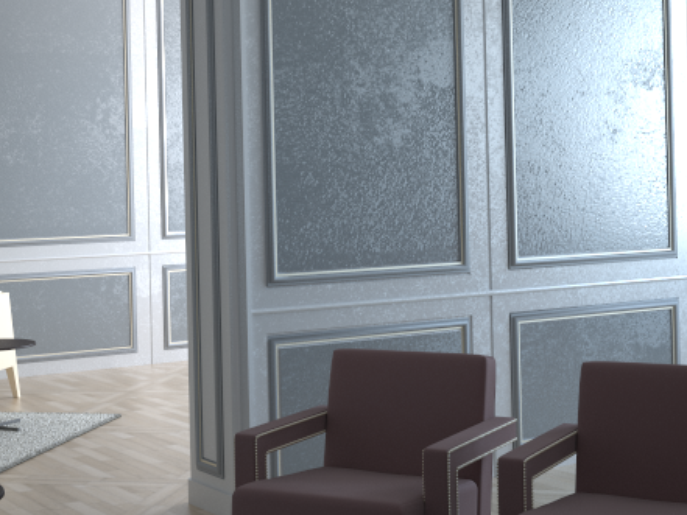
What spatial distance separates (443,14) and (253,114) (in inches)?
33.4

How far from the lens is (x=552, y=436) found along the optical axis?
130 inches

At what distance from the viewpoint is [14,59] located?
25.3 ft

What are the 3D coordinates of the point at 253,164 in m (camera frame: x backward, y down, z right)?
(-4.43, -0.30, -0.29)

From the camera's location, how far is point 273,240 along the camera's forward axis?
4.47 meters

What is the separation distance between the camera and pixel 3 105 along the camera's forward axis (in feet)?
25.3

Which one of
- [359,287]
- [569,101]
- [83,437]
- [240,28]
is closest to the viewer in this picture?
[240,28]

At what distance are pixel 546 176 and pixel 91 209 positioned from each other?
366 centimetres

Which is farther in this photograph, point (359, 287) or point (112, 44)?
point (112, 44)

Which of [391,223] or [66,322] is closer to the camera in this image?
[391,223]

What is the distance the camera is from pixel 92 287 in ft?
26.3

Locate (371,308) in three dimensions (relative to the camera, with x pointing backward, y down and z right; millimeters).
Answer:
(-4699, 172, 94)

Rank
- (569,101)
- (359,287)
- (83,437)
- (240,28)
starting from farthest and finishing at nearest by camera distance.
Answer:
(83,437) → (569,101) → (359,287) → (240,28)

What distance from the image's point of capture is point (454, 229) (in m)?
4.87

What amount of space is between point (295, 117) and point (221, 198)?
364mm

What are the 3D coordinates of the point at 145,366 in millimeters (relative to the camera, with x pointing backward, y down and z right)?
(-8166, 637, -1164)

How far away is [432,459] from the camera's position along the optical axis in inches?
125

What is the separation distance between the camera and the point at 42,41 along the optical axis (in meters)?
7.80

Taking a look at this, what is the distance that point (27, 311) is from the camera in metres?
7.82

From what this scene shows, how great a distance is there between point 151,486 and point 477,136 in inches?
67.2

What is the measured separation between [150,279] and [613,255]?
368 centimetres

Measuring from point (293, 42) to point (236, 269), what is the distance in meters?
0.77

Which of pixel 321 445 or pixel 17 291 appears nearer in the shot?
pixel 321 445
